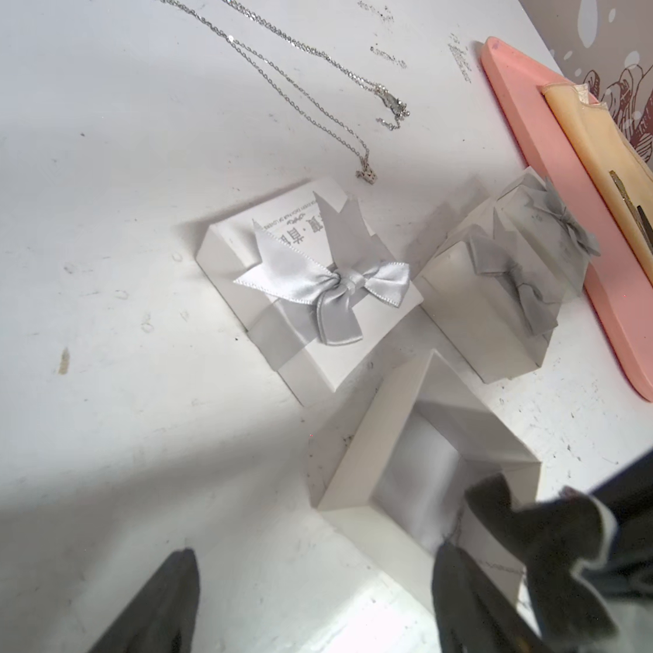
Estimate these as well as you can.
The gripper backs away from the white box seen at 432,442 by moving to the left.
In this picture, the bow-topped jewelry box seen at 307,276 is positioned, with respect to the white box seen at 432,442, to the left.
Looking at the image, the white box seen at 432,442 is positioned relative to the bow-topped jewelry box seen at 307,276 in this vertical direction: down.
